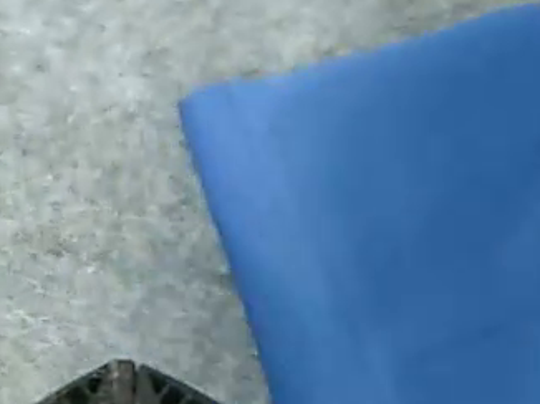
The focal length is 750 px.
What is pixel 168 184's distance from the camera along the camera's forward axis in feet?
0.511

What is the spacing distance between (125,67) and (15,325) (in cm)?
5.7

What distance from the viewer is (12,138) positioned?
0.148 meters

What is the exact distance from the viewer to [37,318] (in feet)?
0.480

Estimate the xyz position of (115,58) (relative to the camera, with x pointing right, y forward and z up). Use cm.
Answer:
(-3.2, 15.5, 2.9)

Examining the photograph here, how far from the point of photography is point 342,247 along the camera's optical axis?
0.152m

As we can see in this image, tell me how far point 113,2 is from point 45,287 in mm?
60

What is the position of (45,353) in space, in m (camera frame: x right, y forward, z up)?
(-0.045, 0.146, -0.030)

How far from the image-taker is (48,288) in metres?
0.148

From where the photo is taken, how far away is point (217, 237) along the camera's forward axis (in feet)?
0.517

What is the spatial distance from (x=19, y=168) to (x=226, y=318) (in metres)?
0.053

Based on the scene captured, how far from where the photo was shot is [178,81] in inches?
6.21

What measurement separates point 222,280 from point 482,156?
0.057 meters

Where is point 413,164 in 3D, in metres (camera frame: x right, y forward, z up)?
(0.028, 0.153, 0.007)

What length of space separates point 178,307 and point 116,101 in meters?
0.044

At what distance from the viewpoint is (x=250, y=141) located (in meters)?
0.152

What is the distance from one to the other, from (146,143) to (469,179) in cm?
6.5

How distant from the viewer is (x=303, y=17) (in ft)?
0.545
